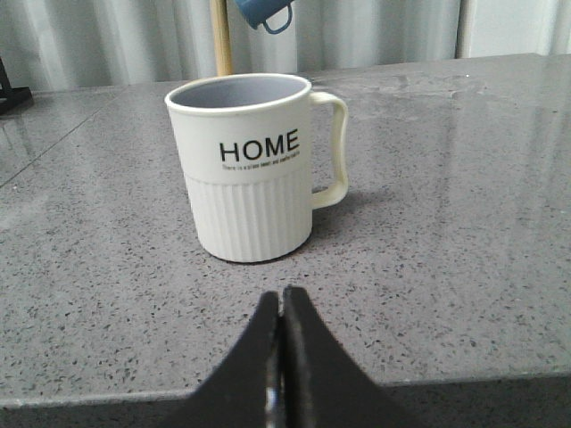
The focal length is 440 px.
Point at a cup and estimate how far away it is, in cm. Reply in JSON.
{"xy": [251, 164], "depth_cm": 23.4}
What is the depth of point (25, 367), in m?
0.21
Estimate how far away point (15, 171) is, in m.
0.43
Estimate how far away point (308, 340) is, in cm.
8.6
